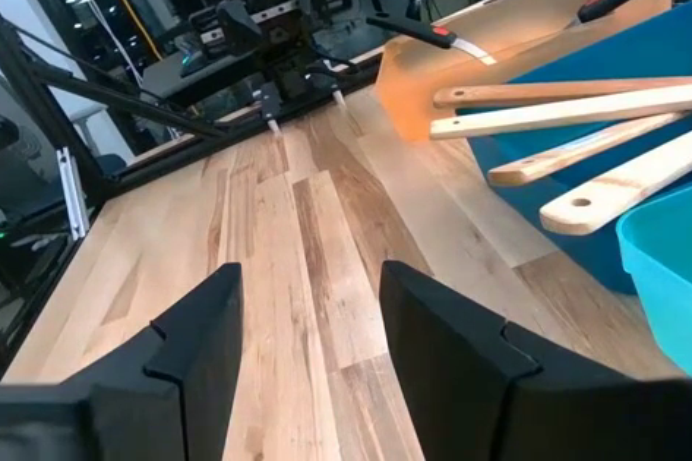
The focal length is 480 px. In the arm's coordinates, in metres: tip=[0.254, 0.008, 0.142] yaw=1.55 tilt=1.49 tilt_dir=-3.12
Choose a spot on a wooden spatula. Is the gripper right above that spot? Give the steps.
Wooden spatula: at (591, 205)
Where the gripper would land: below the picture
Gap right in the picture ~ 0.103 m
Gap up in the picture ~ 0.097 m
Picture right, in the arm's axes = (cos(yaw), sin(yaw)) = (cos(1.55), sin(1.55)) = (0.021, 1.000)
Picture up, in the arm's axes = (-sin(yaw), cos(yaw)) = (-1.000, 0.021)
Move = gap right * picture right + gap up * picture up = 0.103 * (0.021, 1.000) + 0.097 * (-1.000, 0.021) = (-0.095, 0.105) m
Target = tip + move = (0.254, 0.008) + (-0.095, 0.105) = (0.159, 0.113) m
Length of the move = sqrt((-0.095)**2 + 0.105**2) = 0.142 m
Lined up (within 0.02 m)? 0.142 >= 0.02, so no
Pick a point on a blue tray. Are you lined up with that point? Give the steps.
Blue tray: at (679, 44)
Where the gripper would land: below the picture
Gap right in the picture ~ 0.280 m
Gap up in the picture ~ 0.297 m
Picture right, in the arm's axes = (cos(yaw), sin(yaw)) = (cos(1.55), sin(1.55)) = (0.021, 1.000)
Picture up, in the arm's axes = (-sin(yaw), cos(yaw)) = (-1.000, 0.021)
Move = gap right * picture right + gap up * picture up = 0.280 * (0.021, 1.000) + 0.297 * (-1.000, 0.021) = (-0.291, 0.286) m
Target = tip + move = (0.254, 0.008) + (-0.291, 0.286) = (-0.037, 0.294) m
Length of the move = sqrt((-0.291)**2 + 0.286**2) = 0.408 m
Lined up (within 0.02 m)? 0.408 >= 0.02, so no
